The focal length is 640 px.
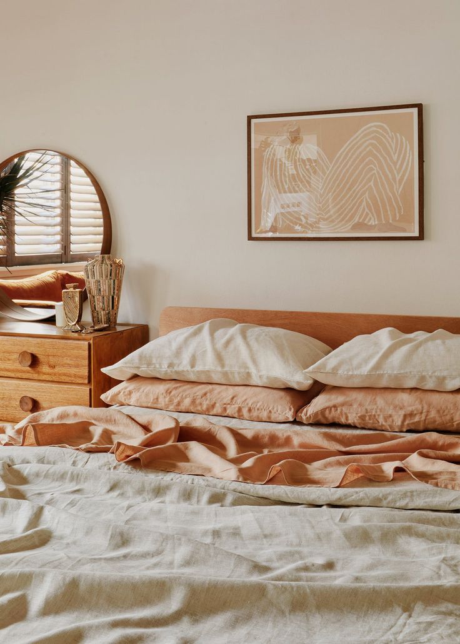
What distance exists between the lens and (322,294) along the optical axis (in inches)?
107

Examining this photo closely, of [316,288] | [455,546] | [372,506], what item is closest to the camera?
[455,546]

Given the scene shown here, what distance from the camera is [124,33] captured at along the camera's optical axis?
2955 millimetres

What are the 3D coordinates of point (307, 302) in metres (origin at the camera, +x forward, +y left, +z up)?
(2.75, -0.33, 0.08)

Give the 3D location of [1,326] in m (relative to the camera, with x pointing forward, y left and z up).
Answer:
(3.00, 1.07, -0.02)

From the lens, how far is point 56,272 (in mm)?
3127

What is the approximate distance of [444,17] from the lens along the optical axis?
246 centimetres

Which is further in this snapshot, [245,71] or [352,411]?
[245,71]

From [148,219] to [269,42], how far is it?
0.93 meters

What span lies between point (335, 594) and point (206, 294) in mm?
2019

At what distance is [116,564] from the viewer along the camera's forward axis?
1.12 metres

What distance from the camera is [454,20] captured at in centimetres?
245

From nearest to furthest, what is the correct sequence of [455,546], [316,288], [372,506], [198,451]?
[455,546]
[372,506]
[198,451]
[316,288]

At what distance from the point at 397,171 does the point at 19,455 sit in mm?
1767

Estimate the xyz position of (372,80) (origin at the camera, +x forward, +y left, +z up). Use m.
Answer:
(2.57, -0.57, 0.97)

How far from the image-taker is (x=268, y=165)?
8.98 ft

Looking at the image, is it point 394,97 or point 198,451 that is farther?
point 394,97

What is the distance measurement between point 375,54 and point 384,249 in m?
0.77

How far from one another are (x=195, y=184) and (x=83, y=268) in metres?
0.67

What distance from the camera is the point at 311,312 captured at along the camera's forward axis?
2.62 m

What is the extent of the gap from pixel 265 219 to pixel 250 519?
1.69 meters

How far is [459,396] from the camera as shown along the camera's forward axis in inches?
75.7

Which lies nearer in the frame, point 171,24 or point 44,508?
point 44,508
